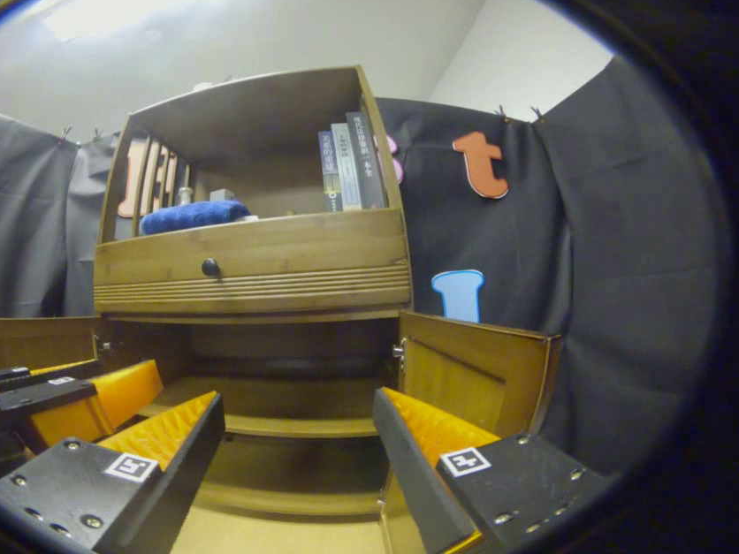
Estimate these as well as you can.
Depth to the folded blue towel at (193, 216), please. Answer in centimetres. Round it.
38 cm.
From the spot at pixel (384, 269), how far is the spot at pixel (61, 295) (centimetres)? Round it.
91 cm.
How far away does the dark round knob at (210, 267) sit from the point where this was shot (centimetres)? Round it.
34 cm.
What is the distance between the camera and the wooden shoe cabinet at (250, 258) (centimetres)? Round it.
36 cm.
How far is the dark round knob at (210, 267) to the bare shelf at (269, 405) (centimetres)? Round it.
33 cm.
